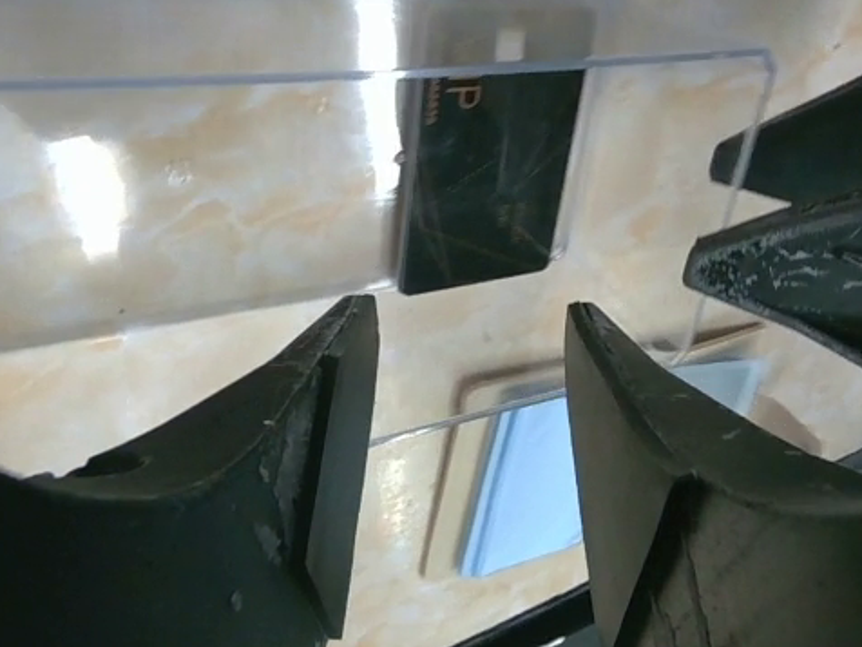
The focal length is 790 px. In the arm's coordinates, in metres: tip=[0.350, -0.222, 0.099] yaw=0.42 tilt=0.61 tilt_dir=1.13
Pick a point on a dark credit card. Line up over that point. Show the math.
Dark credit card: at (498, 120)
Spot straight below the gripper: (322, 166)
Error right in the picture ≈ 0.054 m
Error up in the picture ≈ 0.005 m
Picture right, in the arm's axes = (cos(yaw), sin(yaw)) = (cos(0.42), sin(0.42)) = (0.913, 0.408)
Picture up, in the arm's axes = (-sin(yaw), cos(yaw)) = (-0.408, 0.913)
Move = error right * picture right + error up * picture up = 0.054 * (0.913, 0.408) + 0.005 * (-0.408, 0.913) = (0.047, 0.027) m
Goal = tip + move = (0.350, -0.222) + (0.047, 0.027) = (0.397, -0.195) m
Distance to move = sqrt(0.047^2 + 0.027^2) = 0.054 m
Already lined up (within 0.02 m)? 0.054 >= 0.02, so no
